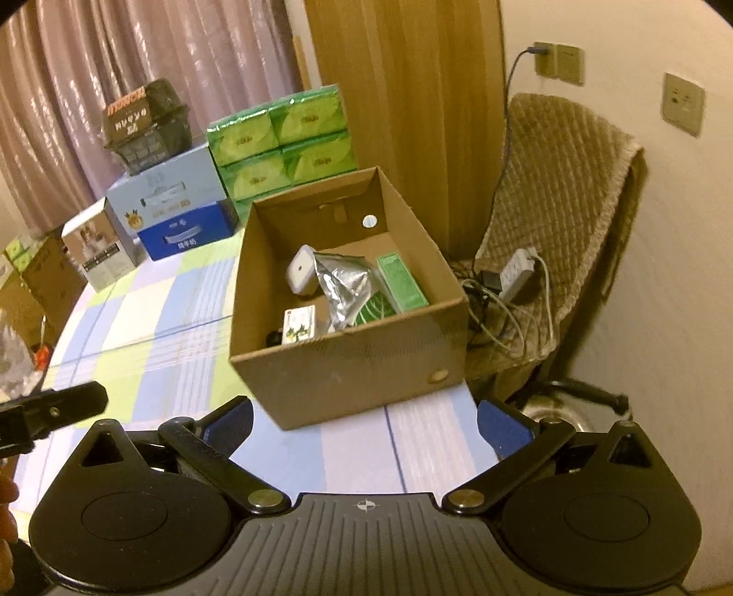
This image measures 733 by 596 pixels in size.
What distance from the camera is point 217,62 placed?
110.5cm

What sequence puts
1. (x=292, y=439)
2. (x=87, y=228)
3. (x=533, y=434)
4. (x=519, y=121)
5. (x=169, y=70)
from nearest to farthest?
(x=533, y=434) < (x=292, y=439) < (x=87, y=228) < (x=519, y=121) < (x=169, y=70)

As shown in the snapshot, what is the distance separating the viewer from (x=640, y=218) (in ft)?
1.58

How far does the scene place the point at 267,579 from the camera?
0.123 feet

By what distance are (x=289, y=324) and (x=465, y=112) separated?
2.514 ft

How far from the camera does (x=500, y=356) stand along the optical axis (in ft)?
2.51

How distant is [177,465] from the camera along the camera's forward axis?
0.07m

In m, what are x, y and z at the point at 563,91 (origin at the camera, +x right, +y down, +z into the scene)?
(0.439, -0.498, 0.539)

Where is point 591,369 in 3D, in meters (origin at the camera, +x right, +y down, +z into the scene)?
(0.598, 0.136, 0.757)

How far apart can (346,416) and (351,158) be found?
468mm

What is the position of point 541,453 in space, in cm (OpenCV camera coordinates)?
(4.1, 3.2, 6.8)

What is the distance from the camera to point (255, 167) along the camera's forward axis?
1.917 ft

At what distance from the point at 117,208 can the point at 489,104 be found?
0.97 meters

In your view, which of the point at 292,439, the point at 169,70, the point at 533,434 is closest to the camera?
the point at 533,434

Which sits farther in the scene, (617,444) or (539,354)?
(539,354)

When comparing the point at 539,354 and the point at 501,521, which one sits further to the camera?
the point at 539,354

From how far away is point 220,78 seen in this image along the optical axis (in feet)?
3.82

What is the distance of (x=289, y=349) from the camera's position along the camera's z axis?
0.27 meters

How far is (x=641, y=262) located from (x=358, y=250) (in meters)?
0.56

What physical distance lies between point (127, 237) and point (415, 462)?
2.637 feet

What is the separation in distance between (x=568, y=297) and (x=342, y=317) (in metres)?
0.54

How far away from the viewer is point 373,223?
57.2 centimetres

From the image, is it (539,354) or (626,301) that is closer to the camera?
(626,301)
